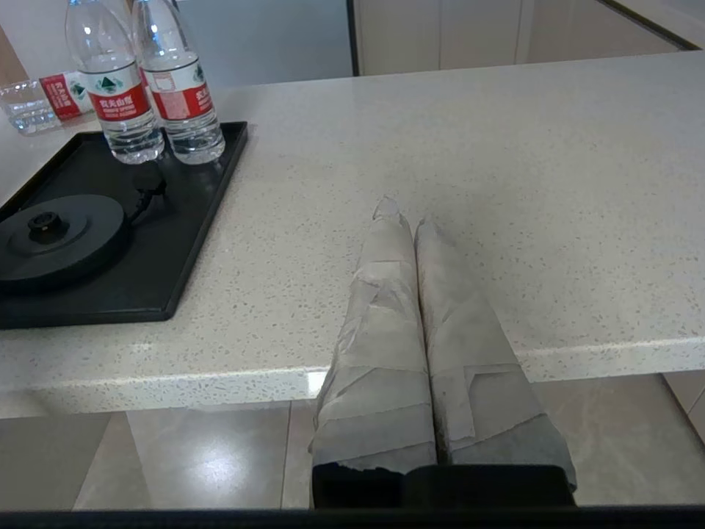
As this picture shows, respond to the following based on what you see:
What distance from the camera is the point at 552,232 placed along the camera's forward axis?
0.443 meters

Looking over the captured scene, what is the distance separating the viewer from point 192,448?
4.183 feet

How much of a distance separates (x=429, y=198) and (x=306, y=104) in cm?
30.9

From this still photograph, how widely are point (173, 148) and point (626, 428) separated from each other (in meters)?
1.256

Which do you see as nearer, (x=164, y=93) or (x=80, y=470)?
(x=164, y=93)

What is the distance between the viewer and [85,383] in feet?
1.195

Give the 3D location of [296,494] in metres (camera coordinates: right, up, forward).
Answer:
(-0.137, -0.564, 1.163)

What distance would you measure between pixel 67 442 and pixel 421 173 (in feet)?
3.786

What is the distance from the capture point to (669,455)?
1.136 m

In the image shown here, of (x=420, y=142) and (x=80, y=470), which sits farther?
(x=80, y=470)

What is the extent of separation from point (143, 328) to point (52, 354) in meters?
0.070

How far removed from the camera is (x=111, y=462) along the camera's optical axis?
4.154 feet

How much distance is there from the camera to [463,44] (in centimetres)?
187.3

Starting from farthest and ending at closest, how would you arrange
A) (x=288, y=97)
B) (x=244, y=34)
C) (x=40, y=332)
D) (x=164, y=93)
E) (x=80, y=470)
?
(x=244, y=34), (x=80, y=470), (x=288, y=97), (x=164, y=93), (x=40, y=332)

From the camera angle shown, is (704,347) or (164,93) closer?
(704,347)

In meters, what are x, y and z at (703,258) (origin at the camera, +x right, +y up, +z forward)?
(0.308, 0.005, 0.399)

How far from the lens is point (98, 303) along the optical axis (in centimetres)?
42.2

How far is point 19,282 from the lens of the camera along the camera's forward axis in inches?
16.92

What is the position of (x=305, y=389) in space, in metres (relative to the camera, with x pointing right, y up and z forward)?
(-0.036, -0.097, 0.370)

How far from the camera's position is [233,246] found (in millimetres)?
471

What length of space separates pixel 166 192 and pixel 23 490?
903mm

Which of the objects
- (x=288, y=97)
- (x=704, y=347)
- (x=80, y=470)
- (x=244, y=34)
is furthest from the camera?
(x=244, y=34)

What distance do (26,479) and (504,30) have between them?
2067 mm
